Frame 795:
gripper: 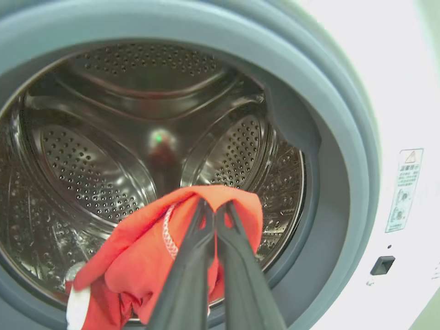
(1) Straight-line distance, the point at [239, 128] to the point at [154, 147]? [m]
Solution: 0.175 m
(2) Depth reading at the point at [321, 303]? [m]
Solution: 0.203 m
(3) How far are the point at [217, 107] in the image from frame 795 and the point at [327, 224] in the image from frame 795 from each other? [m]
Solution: 0.282 m
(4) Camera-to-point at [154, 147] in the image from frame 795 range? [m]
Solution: 0.433 m
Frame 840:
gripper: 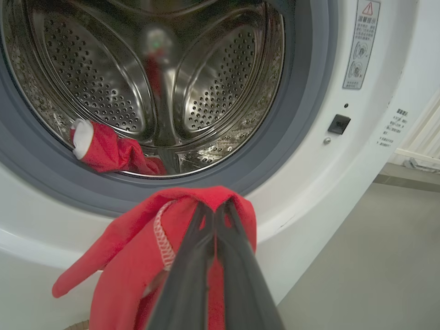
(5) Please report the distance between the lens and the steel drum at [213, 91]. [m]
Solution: 0.541 m
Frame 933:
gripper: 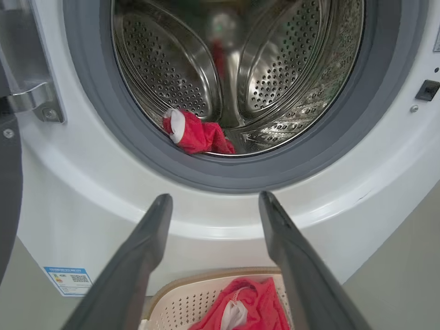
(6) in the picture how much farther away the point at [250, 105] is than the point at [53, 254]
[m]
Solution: 0.281 m
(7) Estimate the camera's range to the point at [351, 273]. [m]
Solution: 0.441 m
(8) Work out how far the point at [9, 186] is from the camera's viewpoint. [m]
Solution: 0.175 m
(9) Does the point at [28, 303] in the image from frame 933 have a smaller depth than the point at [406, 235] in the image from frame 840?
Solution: Yes
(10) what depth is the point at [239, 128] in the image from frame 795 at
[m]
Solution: 0.460 m
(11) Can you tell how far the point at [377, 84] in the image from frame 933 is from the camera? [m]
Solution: 0.233 m
